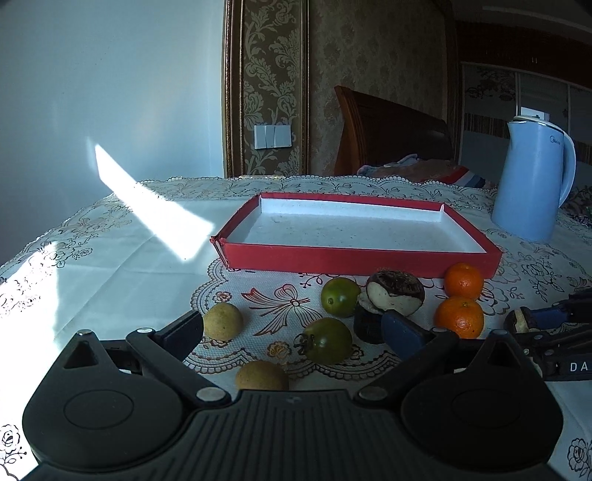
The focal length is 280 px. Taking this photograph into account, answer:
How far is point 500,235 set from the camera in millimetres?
386

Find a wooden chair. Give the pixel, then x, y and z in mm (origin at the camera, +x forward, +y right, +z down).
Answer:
(389, 130), at (1449, 564, -678)

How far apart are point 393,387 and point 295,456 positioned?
0.110 ft

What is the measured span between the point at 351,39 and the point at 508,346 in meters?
1.605

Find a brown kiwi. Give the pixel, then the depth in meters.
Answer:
(223, 321), 0.186 meters

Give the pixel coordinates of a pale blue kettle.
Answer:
[530, 192]

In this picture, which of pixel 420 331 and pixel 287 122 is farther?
pixel 287 122

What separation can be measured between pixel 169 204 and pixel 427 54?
2.509m

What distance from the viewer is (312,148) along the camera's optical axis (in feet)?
4.035

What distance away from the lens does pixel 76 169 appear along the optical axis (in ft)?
2.061

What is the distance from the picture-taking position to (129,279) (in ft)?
0.854

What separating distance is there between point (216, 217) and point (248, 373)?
0.331 metres

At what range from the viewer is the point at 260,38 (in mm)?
802

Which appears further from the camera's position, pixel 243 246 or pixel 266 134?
pixel 266 134

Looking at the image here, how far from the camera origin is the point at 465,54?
241.5cm

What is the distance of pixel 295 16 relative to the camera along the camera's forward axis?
2.805 feet

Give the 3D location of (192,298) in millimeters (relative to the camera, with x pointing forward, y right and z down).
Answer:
(240, -91, 47)

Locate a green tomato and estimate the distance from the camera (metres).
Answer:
(329, 340), 0.167 metres

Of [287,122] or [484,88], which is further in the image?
[484,88]

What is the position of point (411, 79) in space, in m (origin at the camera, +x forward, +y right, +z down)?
(1.690, 0.905, -1.267)

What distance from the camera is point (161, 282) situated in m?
0.260
